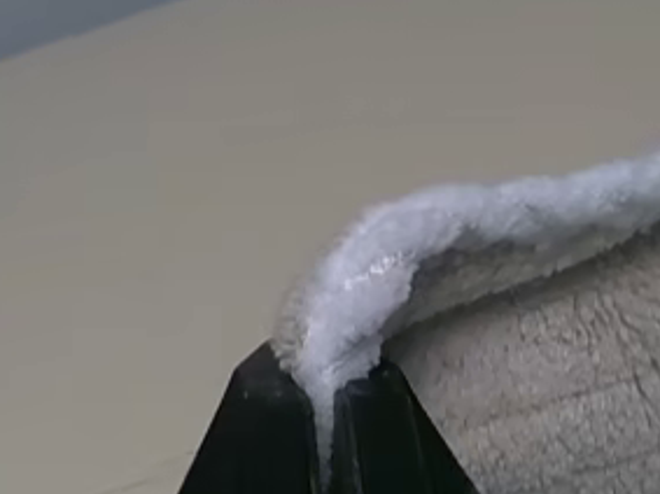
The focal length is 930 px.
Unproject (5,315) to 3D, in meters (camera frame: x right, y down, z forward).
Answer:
(-0.181, 0.039, 0.496)

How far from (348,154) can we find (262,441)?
1.510 feet

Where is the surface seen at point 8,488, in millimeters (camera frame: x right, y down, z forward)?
(-141, 107, 388)

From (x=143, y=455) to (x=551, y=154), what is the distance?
26.4 centimetres

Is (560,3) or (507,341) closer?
(507,341)

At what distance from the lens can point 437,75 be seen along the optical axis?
602mm

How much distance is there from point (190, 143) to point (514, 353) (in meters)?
0.49

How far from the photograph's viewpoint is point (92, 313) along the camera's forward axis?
1.574 ft

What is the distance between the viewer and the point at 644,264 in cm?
14.2

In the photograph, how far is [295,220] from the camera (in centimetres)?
50.4

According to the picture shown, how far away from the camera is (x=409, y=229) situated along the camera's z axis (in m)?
0.11

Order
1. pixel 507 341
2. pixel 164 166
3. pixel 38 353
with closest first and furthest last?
pixel 507 341 < pixel 38 353 < pixel 164 166

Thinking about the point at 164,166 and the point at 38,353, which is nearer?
the point at 38,353

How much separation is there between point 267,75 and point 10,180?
0.20m

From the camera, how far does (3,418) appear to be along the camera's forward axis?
0.43m

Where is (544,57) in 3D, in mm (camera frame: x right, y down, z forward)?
(131, -116, 587)

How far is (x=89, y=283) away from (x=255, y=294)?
106 mm

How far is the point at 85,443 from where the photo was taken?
40.1 cm

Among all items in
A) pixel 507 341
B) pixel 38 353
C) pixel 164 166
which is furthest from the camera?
pixel 164 166

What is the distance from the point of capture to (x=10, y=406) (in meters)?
0.43

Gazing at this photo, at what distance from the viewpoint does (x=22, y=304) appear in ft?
1.64
